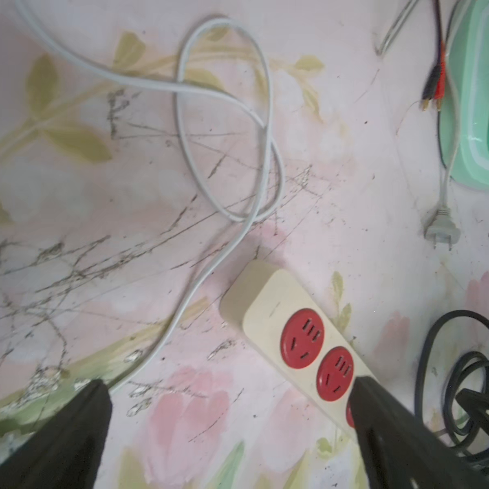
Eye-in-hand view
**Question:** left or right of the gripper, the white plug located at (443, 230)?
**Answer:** Right

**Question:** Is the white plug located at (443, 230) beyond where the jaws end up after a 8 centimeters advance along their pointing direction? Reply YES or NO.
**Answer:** YES

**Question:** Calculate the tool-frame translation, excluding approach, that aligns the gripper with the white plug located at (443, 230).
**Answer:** 21.9 centimeters right, 3.4 centimeters down

